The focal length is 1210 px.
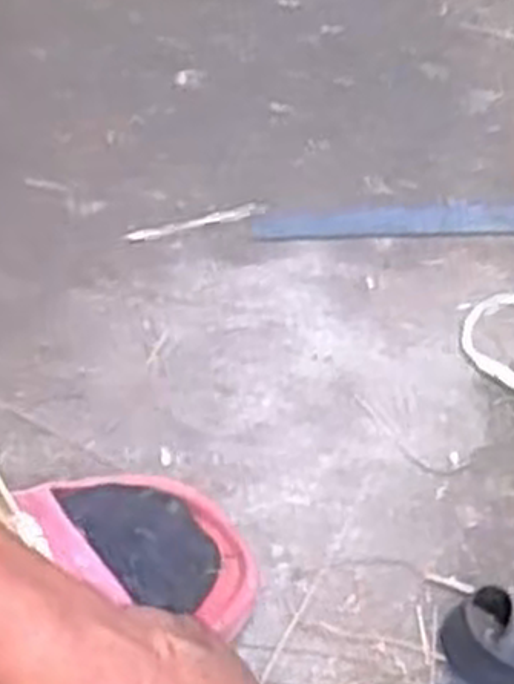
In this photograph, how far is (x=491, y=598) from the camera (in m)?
0.566

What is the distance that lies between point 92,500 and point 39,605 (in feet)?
0.571

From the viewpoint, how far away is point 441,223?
0.640 m

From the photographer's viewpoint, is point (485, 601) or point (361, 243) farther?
point (361, 243)

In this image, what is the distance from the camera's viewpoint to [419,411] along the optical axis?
613 mm

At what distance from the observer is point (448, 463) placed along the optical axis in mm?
604

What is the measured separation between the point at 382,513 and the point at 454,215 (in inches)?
6.40

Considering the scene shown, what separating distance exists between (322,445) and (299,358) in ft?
0.155

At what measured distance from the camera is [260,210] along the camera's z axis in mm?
645

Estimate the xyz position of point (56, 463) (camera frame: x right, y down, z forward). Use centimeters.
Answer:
(-10.1, 6.2, 61.5)

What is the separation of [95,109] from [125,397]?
0.162 m

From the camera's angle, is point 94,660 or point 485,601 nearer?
point 94,660

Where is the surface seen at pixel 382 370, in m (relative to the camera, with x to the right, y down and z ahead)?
(0.065, 0.015, 0.620)

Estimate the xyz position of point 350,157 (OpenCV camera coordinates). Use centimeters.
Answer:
(5.0, -9.7, 64.9)

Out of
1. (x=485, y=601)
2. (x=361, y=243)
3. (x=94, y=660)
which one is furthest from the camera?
(x=361, y=243)

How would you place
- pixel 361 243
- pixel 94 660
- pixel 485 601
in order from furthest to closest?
pixel 361 243
pixel 485 601
pixel 94 660

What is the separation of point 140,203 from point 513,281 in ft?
0.655

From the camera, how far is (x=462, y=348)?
0.620 meters

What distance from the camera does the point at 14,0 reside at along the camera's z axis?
0.692 metres

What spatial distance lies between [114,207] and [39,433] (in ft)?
0.413

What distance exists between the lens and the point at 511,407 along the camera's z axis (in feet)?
1.998

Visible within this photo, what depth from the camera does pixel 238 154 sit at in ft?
2.147
